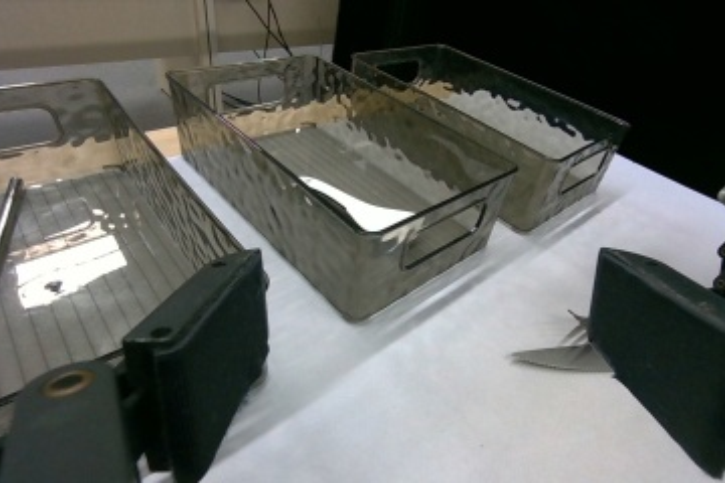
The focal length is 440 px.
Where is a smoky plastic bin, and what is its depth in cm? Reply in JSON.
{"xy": [367, 188], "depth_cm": 40.6}
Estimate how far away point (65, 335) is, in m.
0.24
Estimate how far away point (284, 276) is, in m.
0.31
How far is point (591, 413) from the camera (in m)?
0.26
